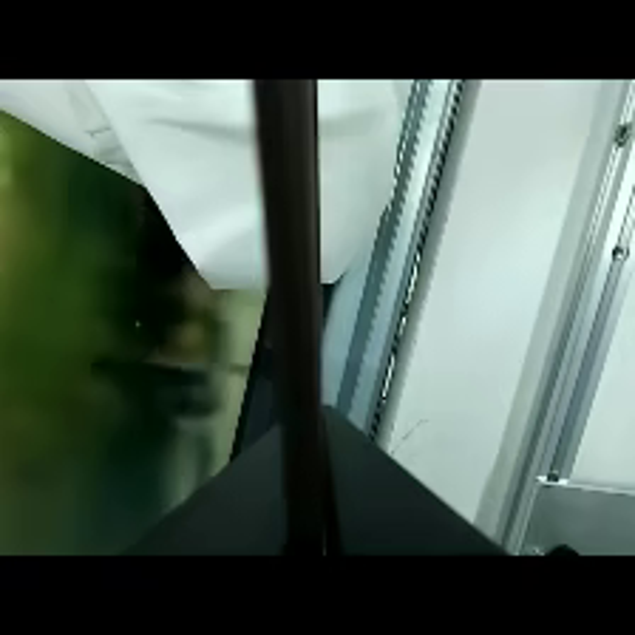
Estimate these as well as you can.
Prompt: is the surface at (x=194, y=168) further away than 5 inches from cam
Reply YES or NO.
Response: YES.

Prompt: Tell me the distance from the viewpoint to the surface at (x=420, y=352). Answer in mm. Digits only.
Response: 327

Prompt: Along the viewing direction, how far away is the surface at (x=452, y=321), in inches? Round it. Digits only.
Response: 13

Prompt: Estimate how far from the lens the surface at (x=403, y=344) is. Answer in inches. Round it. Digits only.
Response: 13

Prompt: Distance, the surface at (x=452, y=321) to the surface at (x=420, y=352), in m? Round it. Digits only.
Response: 0.02

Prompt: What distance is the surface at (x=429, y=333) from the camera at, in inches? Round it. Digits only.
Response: 13

